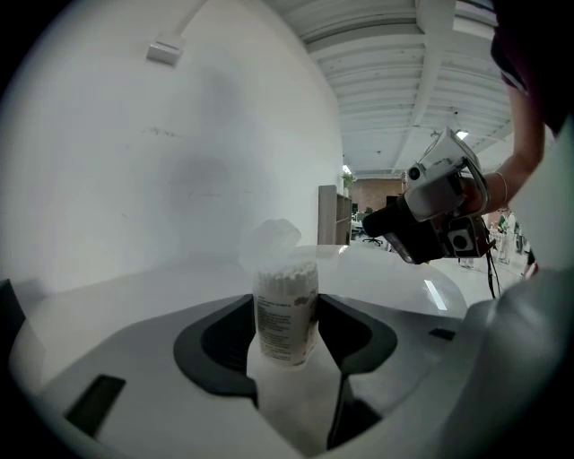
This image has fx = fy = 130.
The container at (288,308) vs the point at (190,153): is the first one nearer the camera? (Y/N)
Y

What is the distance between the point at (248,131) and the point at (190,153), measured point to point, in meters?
approx. 0.238 m

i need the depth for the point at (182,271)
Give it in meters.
approx. 0.250 m

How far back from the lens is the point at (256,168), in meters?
approx. 0.473 m

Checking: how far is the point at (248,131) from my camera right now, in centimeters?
approx. 41.5 cm

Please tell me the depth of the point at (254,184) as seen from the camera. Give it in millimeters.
approx. 471 mm

